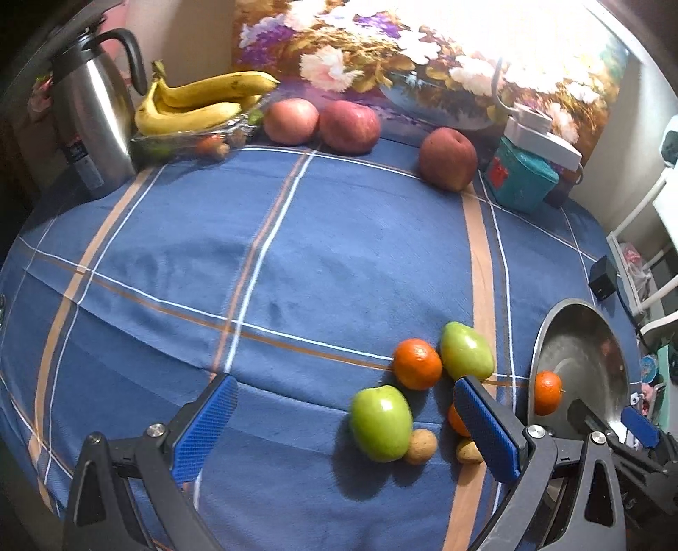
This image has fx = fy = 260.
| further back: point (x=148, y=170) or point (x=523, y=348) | point (x=148, y=170) |
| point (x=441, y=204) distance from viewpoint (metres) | 0.268 |
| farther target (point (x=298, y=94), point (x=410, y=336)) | point (x=298, y=94) |
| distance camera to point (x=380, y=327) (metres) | 0.199 |
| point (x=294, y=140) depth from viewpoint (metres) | 0.282 |
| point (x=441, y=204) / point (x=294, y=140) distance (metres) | 0.198 |
